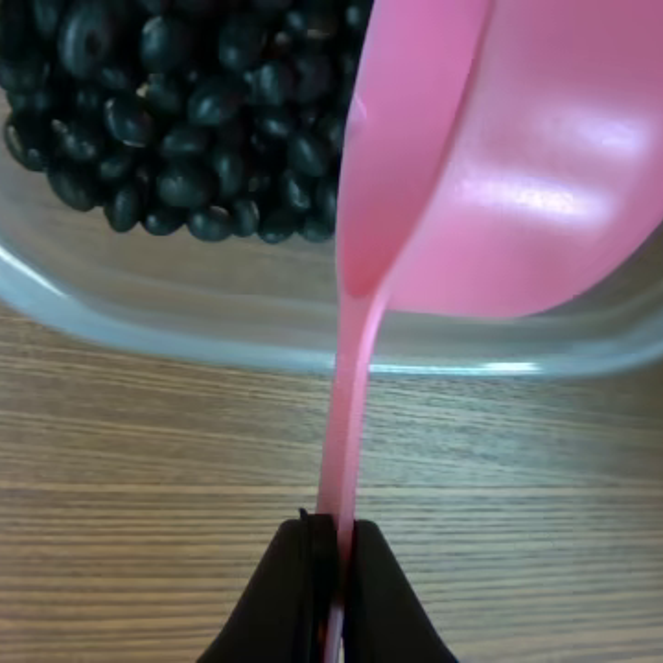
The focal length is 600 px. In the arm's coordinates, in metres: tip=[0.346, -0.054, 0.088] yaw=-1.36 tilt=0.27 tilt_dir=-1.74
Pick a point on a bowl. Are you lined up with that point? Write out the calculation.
Bowl: at (229, 302)
Spot straight below the gripper: (249, 282)
Offset right in the picture ~ -0.007 m
Offset up in the picture ~ -0.007 m
Picture right, in the arm's axes = (cos(yaw), sin(yaw)) = (cos(-1.36), sin(-1.36)) = (0.209, -0.978)
Picture up, in the arm's axes = (-sin(yaw), cos(yaw)) = (0.978, 0.209)
Move = offset right * picture right + offset up * picture up = -0.007 * (0.209, -0.978) + (-0.007) * (0.978, 0.209) = (-0.008, 0.005) m
Goal = tip + move = (0.346, -0.054) + (-0.008, 0.005) = (0.338, -0.049) m
Distance to move = sqrt((-0.008)**2 + 0.005**2) = 0.009 m
Lined up (within 0.02 m)? 0.009 < 0.02, so yes
